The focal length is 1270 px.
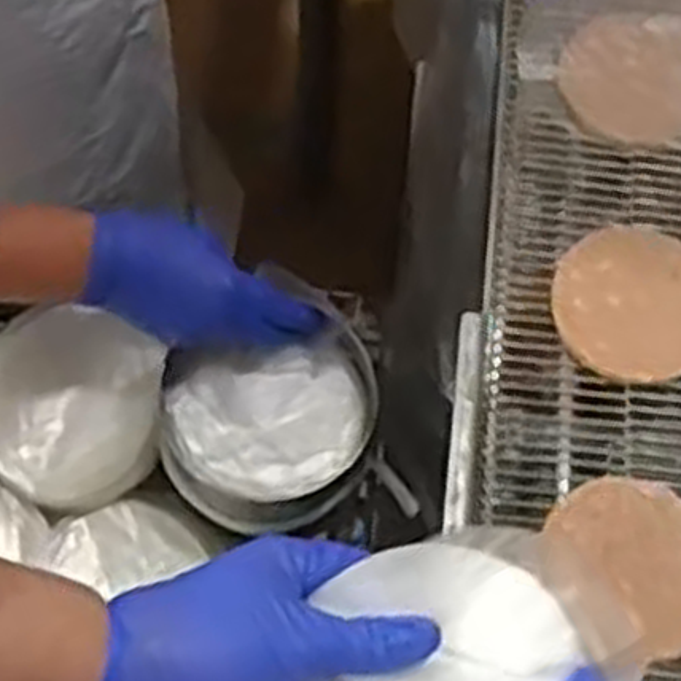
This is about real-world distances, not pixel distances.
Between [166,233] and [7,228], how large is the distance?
10.0 centimetres

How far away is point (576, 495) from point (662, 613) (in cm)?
6.5

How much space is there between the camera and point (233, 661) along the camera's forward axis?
0.47 m

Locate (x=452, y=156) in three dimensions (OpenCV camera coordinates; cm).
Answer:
(8.4, -13.8, 93.9)

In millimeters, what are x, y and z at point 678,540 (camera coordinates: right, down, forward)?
(158, 93, 591)

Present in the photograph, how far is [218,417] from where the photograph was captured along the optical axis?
0.86 metres

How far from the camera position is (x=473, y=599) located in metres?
0.50

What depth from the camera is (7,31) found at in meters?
0.72

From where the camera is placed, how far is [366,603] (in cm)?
50.5

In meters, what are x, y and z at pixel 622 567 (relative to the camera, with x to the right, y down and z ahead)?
(0.130, 0.104, 0.584)

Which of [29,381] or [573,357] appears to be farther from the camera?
[29,381]

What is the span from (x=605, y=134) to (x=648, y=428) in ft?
0.56

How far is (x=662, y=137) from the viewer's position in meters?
0.68

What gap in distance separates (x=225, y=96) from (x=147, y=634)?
4.656 ft

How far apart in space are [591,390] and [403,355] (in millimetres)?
308

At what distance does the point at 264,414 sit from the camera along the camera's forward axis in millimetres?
869

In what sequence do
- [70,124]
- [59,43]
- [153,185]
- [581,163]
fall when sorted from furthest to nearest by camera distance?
[153,185], [70,124], [59,43], [581,163]

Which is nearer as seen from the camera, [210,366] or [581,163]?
[581,163]

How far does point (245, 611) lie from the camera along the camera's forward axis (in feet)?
1.57

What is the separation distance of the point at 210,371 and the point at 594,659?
1.435 ft

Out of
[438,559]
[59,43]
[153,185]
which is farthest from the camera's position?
[153,185]

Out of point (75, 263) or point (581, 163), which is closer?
point (581, 163)

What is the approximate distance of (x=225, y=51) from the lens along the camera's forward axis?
69.63 inches
